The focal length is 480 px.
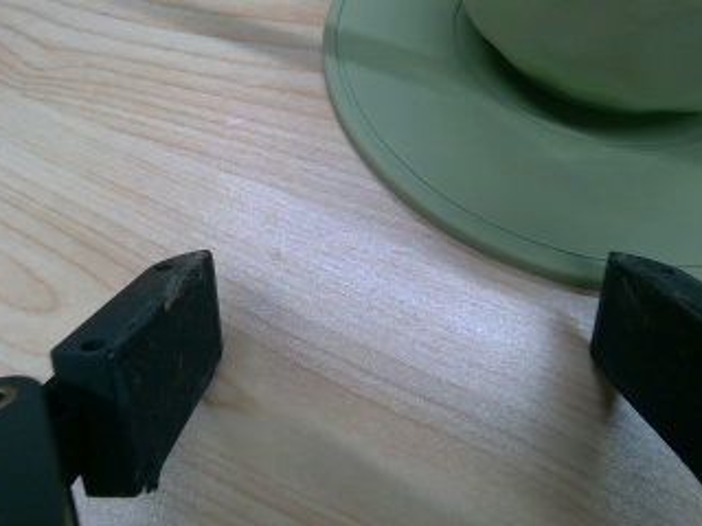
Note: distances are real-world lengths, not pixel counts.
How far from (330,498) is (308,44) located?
0.406 feet

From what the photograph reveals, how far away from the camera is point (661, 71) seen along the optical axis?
89 mm

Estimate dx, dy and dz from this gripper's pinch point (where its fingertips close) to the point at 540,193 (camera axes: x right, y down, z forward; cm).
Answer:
(3.3, -2.3, 0.0)

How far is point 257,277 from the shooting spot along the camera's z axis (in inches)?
4.29

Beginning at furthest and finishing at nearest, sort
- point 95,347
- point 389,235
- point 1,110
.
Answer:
point 1,110
point 389,235
point 95,347

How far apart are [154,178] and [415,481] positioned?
3.71 inches

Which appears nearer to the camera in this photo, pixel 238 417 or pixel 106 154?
pixel 238 417

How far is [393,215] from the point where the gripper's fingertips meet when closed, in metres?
0.02

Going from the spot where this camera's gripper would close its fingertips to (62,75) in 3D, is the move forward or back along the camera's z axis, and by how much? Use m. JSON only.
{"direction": "forward", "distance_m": 0.029}

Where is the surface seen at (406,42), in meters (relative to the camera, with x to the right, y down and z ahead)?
(0.016, -0.064, 0.137)

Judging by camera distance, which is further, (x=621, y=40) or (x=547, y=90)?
(x=547, y=90)

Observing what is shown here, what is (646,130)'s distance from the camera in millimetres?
120

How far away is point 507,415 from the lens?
0.09 meters

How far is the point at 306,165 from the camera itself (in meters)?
0.12

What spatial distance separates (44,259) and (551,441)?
11.8 cm

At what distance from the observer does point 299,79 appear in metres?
0.14

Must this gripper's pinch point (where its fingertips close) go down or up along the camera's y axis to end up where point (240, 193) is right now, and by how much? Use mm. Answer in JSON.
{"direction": "up", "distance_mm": 24}

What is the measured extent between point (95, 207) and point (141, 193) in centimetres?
1.1

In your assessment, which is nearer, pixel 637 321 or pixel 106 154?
pixel 637 321

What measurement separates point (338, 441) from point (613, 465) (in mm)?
52

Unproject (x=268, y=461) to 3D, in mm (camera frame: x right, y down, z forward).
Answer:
(-16, 38, 91)

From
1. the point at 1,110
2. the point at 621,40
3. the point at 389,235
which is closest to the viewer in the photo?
the point at 621,40

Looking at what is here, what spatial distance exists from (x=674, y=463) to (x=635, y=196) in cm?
5.9

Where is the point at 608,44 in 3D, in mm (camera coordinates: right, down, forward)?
(49, -42, 89)

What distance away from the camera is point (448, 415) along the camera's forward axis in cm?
9.4

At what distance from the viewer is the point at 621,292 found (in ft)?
0.26

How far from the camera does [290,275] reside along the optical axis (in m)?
0.11
